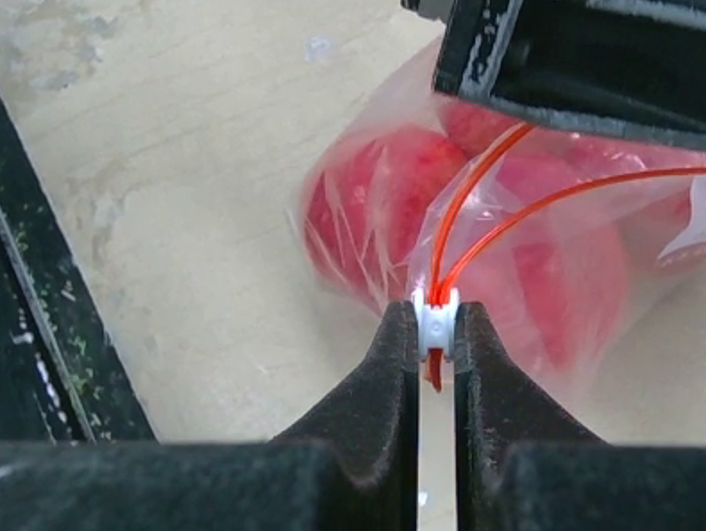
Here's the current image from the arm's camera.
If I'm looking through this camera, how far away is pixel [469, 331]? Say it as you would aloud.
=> twelve centimetres
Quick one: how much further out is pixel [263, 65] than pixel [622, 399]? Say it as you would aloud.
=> twelve centimetres
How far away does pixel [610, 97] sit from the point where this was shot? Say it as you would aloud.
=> twelve centimetres
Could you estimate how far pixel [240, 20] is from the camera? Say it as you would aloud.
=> forty-three centimetres
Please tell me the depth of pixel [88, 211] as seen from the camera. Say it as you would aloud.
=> forty-two centimetres
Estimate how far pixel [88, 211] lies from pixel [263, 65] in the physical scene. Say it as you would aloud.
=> thirteen centimetres
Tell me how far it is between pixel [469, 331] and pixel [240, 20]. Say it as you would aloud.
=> thirty-six centimetres
